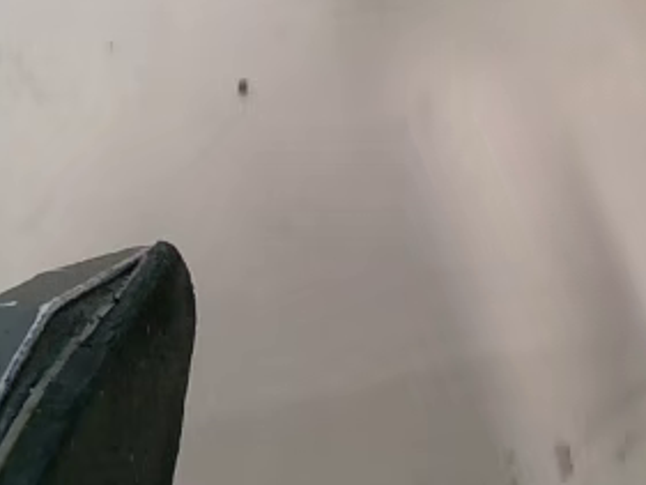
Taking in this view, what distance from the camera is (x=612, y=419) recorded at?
167 millimetres

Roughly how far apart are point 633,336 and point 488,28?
0.070 metres

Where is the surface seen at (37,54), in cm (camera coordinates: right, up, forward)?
(-5.5, 3.7, 18.2)

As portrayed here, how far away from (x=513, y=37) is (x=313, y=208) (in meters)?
0.056

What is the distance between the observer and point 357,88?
0.601ft

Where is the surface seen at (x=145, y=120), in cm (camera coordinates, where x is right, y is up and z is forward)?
(-3.4, 2.4, 17.9)

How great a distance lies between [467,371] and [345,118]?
55mm

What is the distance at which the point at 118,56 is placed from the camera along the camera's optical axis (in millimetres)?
183

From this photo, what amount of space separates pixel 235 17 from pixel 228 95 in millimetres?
17

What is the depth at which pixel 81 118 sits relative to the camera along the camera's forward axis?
0.179 metres

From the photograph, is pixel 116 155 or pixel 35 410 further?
pixel 116 155

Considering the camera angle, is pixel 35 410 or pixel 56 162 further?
pixel 56 162

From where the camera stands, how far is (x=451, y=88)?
0.604 ft

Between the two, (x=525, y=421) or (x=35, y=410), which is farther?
(x=525, y=421)

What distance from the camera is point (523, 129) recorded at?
182mm

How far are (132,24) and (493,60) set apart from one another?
0.073m

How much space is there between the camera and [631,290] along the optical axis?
0.569 feet

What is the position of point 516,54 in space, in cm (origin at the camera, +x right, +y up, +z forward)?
(4.0, 3.9, 18.6)

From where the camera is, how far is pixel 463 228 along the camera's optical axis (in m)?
0.176

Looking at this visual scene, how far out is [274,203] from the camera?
17.6cm

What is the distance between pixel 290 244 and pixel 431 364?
0.114 ft
